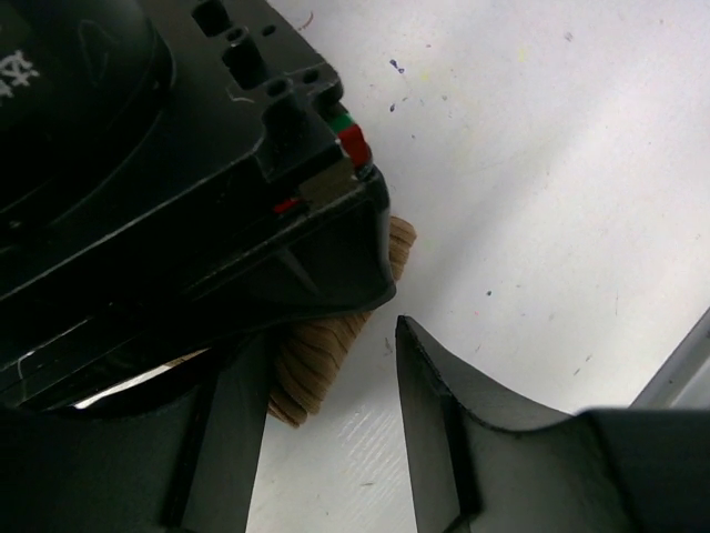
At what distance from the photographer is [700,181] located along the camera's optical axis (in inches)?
7.64

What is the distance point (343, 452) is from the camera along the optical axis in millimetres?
176

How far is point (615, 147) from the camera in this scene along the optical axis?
185 mm

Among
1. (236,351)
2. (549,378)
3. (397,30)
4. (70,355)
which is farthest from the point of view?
(549,378)

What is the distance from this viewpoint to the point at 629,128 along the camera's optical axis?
0.608 ft

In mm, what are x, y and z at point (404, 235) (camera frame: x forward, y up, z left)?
(161, 12, -19)

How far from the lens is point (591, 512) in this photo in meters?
0.033

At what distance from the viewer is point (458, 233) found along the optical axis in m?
0.176

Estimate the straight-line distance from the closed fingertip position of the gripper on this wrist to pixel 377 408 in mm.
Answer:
50

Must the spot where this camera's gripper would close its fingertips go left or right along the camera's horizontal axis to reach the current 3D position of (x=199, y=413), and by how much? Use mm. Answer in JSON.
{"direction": "left", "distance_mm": 21}

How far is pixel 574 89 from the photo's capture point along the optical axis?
0.179 meters

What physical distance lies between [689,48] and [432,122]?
4.83 inches

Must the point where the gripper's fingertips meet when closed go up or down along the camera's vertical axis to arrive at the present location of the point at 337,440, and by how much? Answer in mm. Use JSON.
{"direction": "down", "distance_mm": 51}

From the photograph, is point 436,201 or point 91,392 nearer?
point 91,392

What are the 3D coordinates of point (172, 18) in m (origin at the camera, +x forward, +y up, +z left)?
(0.079, 0.046, 0.033)

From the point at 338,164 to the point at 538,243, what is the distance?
0.144m

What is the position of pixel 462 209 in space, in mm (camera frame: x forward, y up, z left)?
(175, 24, -44)

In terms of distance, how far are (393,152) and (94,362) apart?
0.410ft

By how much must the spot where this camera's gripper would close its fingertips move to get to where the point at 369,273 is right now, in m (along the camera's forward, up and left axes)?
(-0.020, 0.016, -0.011)

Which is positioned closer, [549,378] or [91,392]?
[91,392]

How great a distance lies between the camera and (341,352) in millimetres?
153

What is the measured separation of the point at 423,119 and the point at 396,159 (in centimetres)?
1.9

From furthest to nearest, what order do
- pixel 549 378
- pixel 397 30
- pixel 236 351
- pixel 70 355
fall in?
pixel 549 378 → pixel 397 30 → pixel 236 351 → pixel 70 355

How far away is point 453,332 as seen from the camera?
0.179 metres

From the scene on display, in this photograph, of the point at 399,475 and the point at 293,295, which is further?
the point at 399,475

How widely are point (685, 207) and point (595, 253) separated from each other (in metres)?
0.050

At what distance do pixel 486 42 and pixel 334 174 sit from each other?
14.1 centimetres
